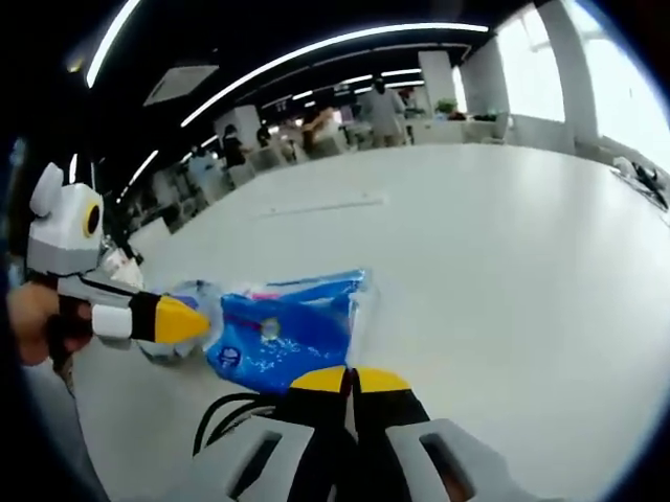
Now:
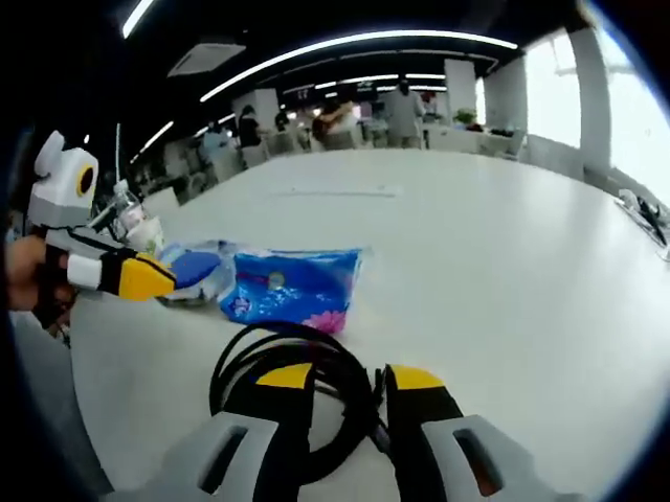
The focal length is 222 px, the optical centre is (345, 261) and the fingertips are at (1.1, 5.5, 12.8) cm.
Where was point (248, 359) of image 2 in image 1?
[229, 429]
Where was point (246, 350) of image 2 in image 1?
[226, 420]
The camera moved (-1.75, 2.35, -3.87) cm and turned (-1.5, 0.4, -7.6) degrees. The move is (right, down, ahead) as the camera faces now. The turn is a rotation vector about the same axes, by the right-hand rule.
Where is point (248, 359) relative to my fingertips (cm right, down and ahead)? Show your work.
Match in image 1: (229, 429)
Lens distortion: too large to triangulate
Estimated depth ≈ 14.3 cm
Right of the camera ≈ -7.3 cm
Down from the camera ≈ 7.3 cm
From the fingertips = (right, down, depth) - fingertips = (-7.3, 7.3, 14.3) - (1.1, 5.5, 12.8) = (-8.4, 1.8, 1.5) cm
Between the fingers? no
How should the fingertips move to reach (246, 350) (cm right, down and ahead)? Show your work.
Match in image 1: (226, 420)
Lens distortion: too large to triangulate
Estimated depth ≈ 14.9 cm
Right of the camera ≈ -7.7 cm
Down from the camera ≈ 6.9 cm
From the fingertips = (right, down, depth) - fingertips = (-7.7, 6.9, 14.9) - (1.1, 5.5, 12.8) = (-8.8, 1.4, 2.1) cm
Between the fingers? no
